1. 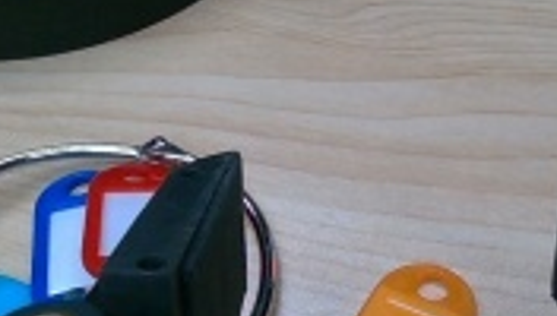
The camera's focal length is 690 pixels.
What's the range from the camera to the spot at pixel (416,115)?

18.2 cm

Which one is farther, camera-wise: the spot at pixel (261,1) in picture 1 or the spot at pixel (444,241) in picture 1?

the spot at pixel (261,1) in picture 1

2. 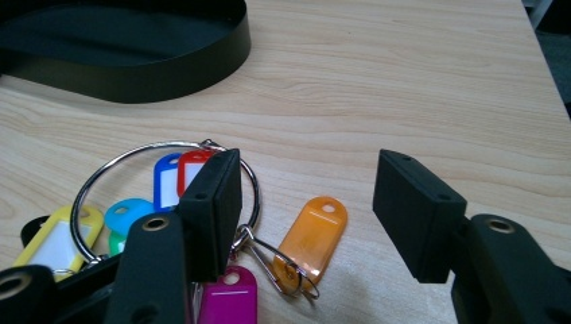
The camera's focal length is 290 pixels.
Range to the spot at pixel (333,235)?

13.2 cm

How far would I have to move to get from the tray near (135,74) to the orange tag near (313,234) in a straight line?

15.6 cm

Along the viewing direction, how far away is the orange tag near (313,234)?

13.2 cm

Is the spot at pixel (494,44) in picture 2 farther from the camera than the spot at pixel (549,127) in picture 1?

yes

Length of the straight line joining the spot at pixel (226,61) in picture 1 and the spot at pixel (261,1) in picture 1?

3.3 cm

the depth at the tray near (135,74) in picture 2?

19.3 cm

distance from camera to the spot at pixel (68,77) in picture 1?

21.7 cm

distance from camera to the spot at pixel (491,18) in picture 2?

28.4 cm

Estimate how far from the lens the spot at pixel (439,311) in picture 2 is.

11.3 cm

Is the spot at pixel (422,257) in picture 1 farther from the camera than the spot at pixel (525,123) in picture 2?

no

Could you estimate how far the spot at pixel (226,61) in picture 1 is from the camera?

21.2 cm

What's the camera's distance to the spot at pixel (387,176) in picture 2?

9.3 cm

